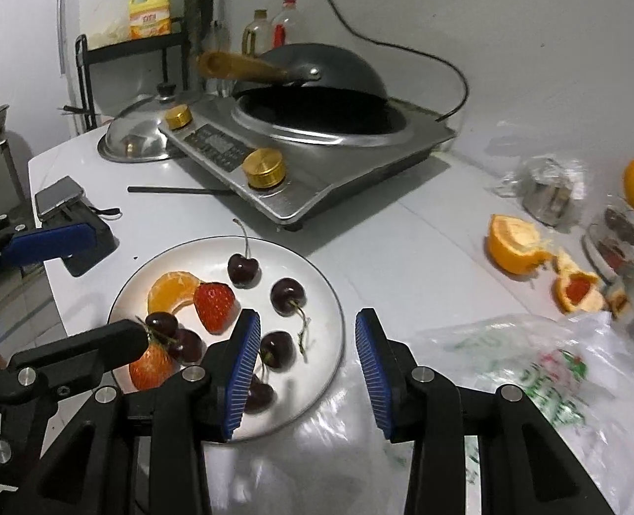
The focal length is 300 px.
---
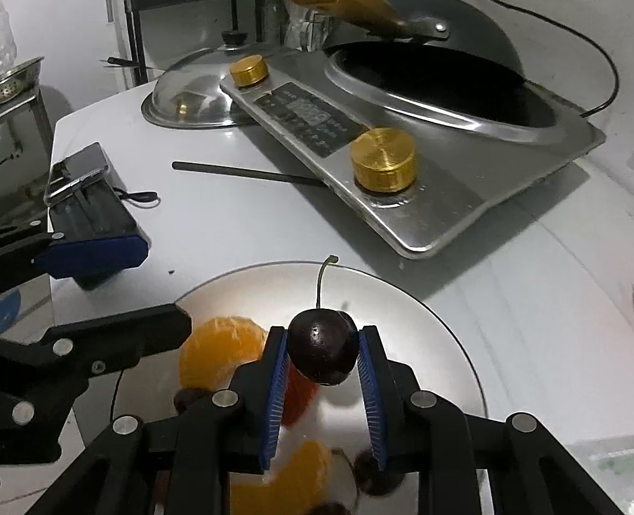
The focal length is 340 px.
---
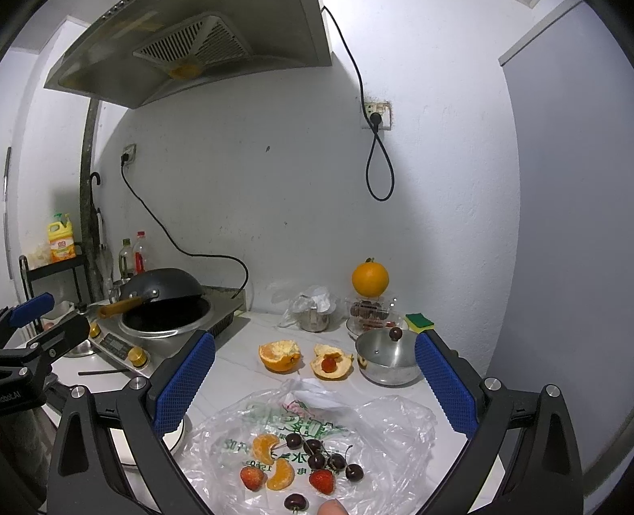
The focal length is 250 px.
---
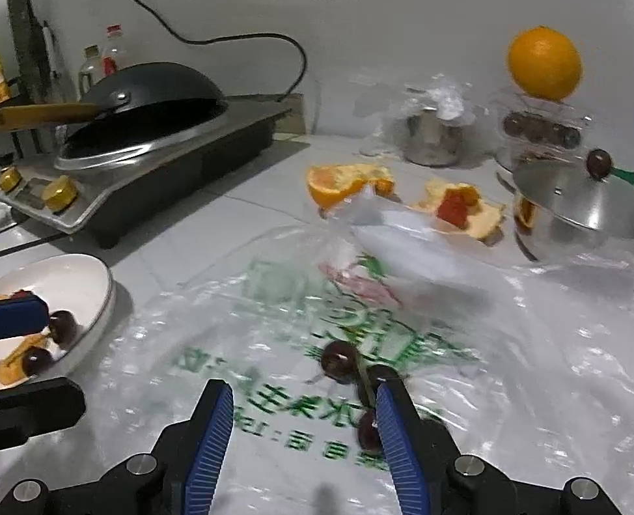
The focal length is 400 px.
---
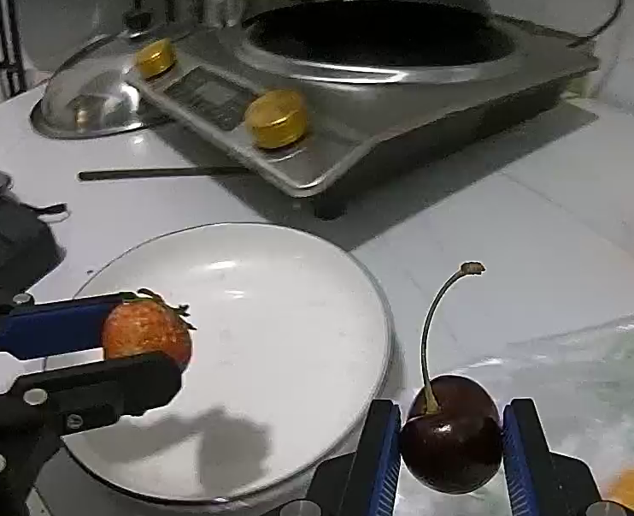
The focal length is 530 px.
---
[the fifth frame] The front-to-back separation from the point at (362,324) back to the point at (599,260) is 6.0 centimetres.
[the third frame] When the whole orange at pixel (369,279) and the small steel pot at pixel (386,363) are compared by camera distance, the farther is the whole orange.
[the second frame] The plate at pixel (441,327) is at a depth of 16.9 centimetres.
